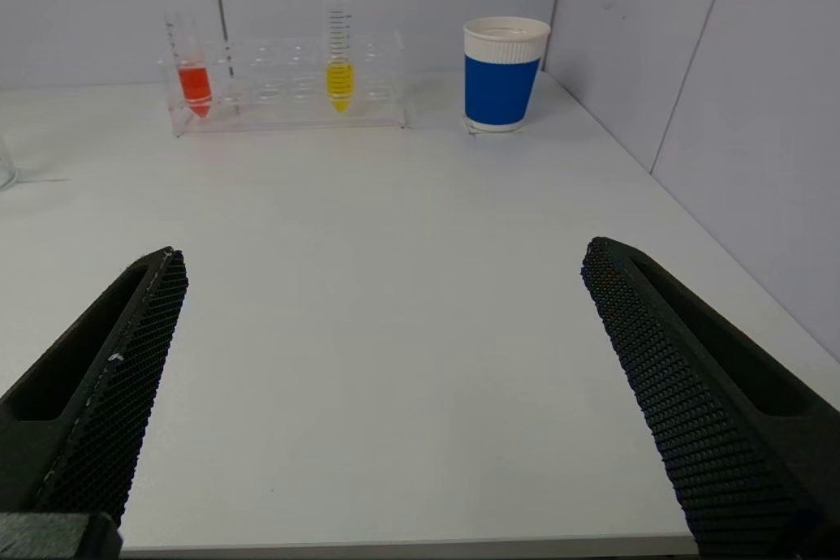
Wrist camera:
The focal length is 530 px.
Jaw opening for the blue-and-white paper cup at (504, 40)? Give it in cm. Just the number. 6.2
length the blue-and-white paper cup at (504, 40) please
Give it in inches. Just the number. 4.2
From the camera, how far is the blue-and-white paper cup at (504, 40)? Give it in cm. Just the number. 45.4
